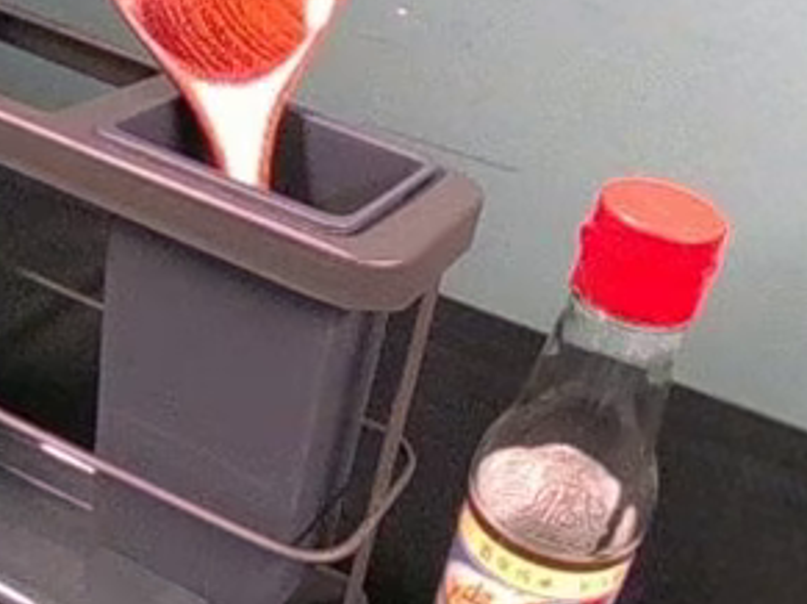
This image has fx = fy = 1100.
<question>How broad is the red cap (mm)? Roughly is fine. Write numbers in words.</question>
<answer>twenty-nine millimetres</answer>
<question>How far are the red-capped bottle at (564, 477) and the red cap at (655, 236) from each other (mm)? Roughly is fine. Write numbers in words.</question>
<answer>sixty-five millimetres</answer>
<question>depth of the red-capped bottle
Use mm. Roughly is fine. Write numbers in words.</question>
<answer>two hundred sixty-three millimetres</answer>
<question>I'd like the distance from the camera to the red cap. Use mm. Roughly is fine. Write numbers in words.</question>
<answer>two hundred twenty-nine millimetres</answer>
